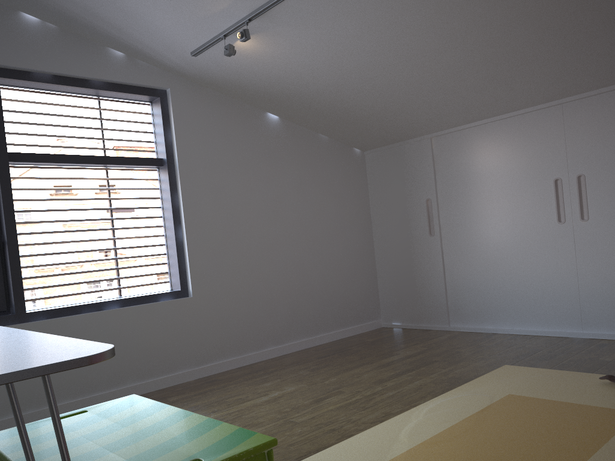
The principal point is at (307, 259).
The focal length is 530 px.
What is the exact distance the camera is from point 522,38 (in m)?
3.14

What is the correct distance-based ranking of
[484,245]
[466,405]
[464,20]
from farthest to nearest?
[484,245]
[464,20]
[466,405]

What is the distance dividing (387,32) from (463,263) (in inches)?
86.4

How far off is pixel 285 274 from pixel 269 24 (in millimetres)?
2036

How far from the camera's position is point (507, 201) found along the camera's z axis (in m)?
4.28

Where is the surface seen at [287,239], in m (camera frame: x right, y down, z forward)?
(-0.17, -0.17, 4.56)

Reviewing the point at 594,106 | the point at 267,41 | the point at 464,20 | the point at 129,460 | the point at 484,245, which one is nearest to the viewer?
the point at 129,460

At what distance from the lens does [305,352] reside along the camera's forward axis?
14.7 feet

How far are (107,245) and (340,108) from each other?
6.86 feet

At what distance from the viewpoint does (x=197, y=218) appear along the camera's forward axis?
3966 mm

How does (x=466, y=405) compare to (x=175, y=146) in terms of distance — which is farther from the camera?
(x=175, y=146)

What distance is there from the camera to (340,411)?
2793 mm

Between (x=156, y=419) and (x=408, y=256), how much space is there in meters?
3.76

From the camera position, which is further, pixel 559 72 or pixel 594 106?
pixel 594 106

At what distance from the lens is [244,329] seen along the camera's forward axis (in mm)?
4200

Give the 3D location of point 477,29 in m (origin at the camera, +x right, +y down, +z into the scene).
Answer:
(0.99, -1.34, 3.08)

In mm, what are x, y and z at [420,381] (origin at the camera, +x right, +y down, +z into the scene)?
(683, 735, 3210)

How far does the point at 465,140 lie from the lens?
4499 millimetres

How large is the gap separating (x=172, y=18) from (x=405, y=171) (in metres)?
2.55

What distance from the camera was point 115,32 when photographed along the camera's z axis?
3.38 meters

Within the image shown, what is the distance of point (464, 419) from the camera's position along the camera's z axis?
97.4 inches

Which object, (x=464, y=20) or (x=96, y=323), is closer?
(x=464, y=20)

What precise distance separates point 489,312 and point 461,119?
162cm
